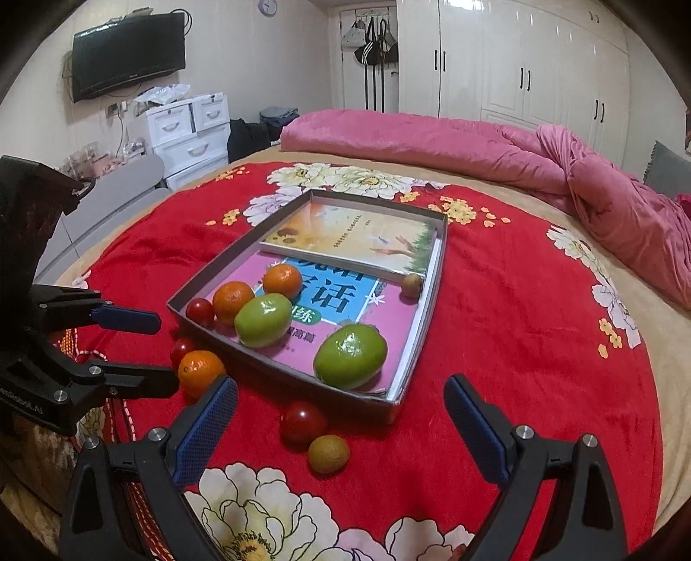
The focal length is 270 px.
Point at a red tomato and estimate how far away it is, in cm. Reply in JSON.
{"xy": [303, 421], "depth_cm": 15.9}
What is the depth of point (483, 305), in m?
0.25
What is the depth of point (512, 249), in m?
0.31
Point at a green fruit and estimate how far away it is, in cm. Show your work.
Location: (351, 355)
Edges: (329, 336), (371, 377)
Apparent span = √((371 - 329)² + (377 - 336)²) = 59 px
Actual span ≈ 4.1 cm
Depth = focal length × actual span / apparent span = 270 × 4.1 / 59 = 18.8 cm
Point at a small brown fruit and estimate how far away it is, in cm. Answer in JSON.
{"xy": [329, 452], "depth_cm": 14.7}
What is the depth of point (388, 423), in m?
0.17
